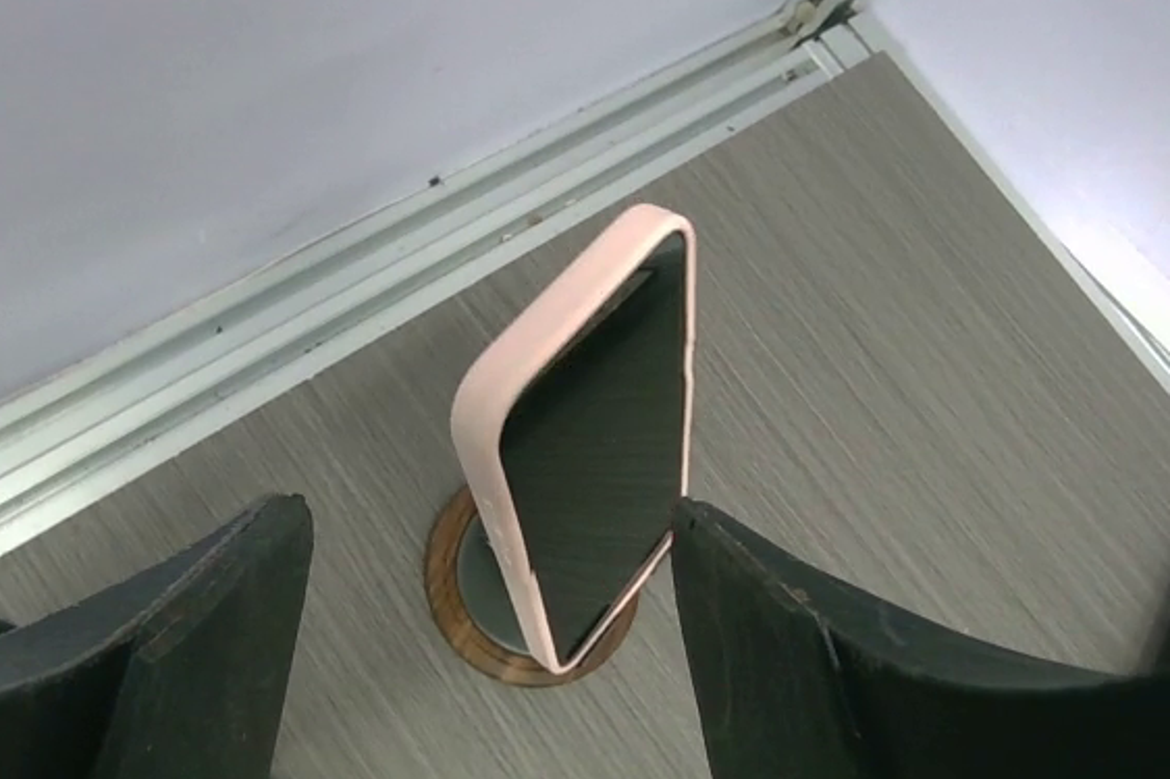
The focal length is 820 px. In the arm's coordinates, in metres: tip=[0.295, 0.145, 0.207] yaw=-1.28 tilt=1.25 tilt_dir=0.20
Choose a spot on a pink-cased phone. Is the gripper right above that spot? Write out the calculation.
Pink-cased phone: pixel (557, 314)
Where the gripper would land: (363, 631)
Error right in the image ≈ 0.012 m
Error up in the image ≈ 0.041 m
Image right, in the arm's axes = (cos(yaw), sin(yaw)) = (cos(-1.28), sin(-1.28)) = (0.287, -0.958)
Image up, in the arm's axes = (-sin(yaw), cos(yaw)) = (0.958, 0.287)
Move = error right × image right + error up × image up = 0.012 × (0.287, -0.958) + 0.041 × (0.958, 0.287) = (0.043, 0.000) m
New position = tip + move = (0.295, 0.145) + (0.043, 0.000) = (0.338, 0.145) m
Distance to move = √(0.043² + 0.000²) = 0.043 m
Lined up (within 0.02 m)? 0.043 ≥ 0.02, so no
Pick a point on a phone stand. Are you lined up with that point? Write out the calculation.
Phone stand: pixel (474, 615)
Where the gripper would land: (363, 631)
Error right in the image ≈ 0.041 m
Error up in the image ≈ 0.005 m
Image right, in the arm's axes = (cos(yaw), sin(yaw)) = (cos(-1.28), sin(-1.28)) = (0.287, -0.958)
Image up, in the arm's axes = (-sin(yaw), cos(yaw)) = (0.958, 0.287)
Move = error right × image right + error up × image up = 0.041 × (0.287, -0.958) + 0.005 × (0.958, 0.287) = (0.017, -0.038) m
New position = tip + move = (0.295, 0.145) + (0.017, -0.038) = (0.312, 0.107) m
Distance to move = √(0.017² + (-0.038)²) = 0.042 m
Lined up (within 0.02 m)? 0.042 ≥ 0.02, so no
